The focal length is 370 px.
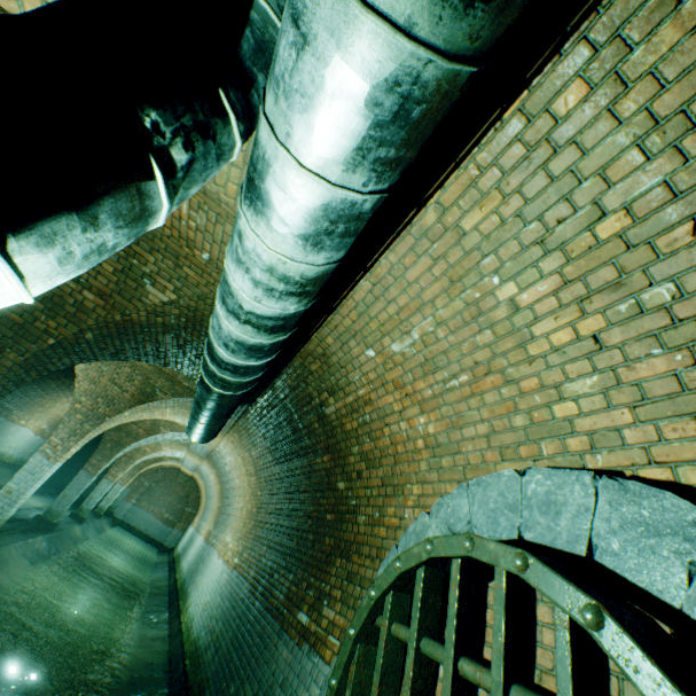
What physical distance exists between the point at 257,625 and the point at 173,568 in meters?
14.8

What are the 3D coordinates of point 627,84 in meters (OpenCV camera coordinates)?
(1.09, -1.03, 1.43)

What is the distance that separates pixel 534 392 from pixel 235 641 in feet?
20.0

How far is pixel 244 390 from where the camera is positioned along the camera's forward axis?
3.93m

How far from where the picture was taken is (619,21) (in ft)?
4.43

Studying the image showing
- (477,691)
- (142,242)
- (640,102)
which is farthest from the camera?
(142,242)

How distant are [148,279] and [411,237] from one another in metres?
3.33

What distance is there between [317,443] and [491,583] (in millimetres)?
3296

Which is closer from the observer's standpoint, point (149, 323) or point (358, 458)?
point (358, 458)

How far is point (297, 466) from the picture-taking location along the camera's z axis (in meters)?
6.22

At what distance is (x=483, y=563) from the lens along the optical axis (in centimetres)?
190

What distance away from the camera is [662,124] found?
1.42 m

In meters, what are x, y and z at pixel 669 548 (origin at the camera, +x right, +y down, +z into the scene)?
(1.19, 0.74, 1.37)

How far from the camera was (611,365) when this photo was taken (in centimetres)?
180

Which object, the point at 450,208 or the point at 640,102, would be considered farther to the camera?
the point at 450,208

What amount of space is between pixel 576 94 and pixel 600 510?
1800 millimetres

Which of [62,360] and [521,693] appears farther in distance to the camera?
[62,360]

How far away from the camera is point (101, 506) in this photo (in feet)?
66.0

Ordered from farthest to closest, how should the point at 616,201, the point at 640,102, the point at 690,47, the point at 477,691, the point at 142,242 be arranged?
the point at 142,242 → the point at 477,691 → the point at 616,201 → the point at 640,102 → the point at 690,47

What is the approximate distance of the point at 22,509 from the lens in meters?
13.9

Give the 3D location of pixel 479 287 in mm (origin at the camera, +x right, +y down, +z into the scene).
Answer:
(832, -384, 2316)

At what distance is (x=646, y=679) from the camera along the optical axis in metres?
1.03

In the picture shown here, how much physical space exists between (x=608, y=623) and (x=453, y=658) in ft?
2.76
